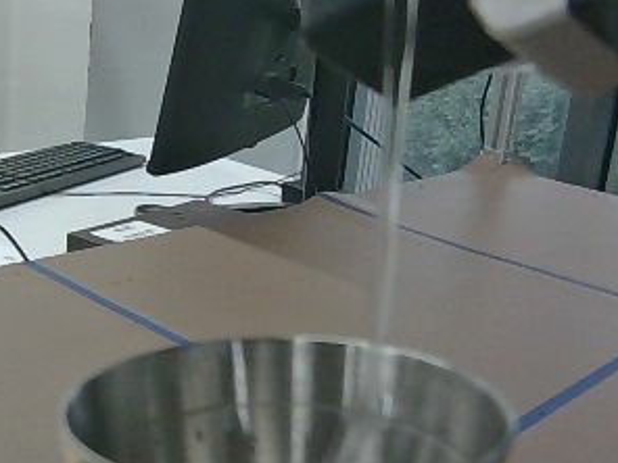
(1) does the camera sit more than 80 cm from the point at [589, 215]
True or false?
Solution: True.
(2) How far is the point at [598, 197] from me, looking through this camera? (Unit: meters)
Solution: The point at [598, 197] lies at roughly 1.284 m from the camera.
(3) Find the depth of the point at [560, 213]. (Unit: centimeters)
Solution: The point at [560, 213] lies at roughly 117.4 cm from the camera.
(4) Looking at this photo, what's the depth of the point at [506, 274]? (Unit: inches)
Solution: The distance from the camera to the point at [506, 274] is 36.4 in.
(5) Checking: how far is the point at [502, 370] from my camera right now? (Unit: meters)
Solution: Seen from the camera, the point at [502, 370] lies at a depth of 0.705 m.
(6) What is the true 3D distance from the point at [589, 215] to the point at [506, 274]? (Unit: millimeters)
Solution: Measured point to point, the point at [589, 215] and the point at [506, 274] are 300 mm apart.
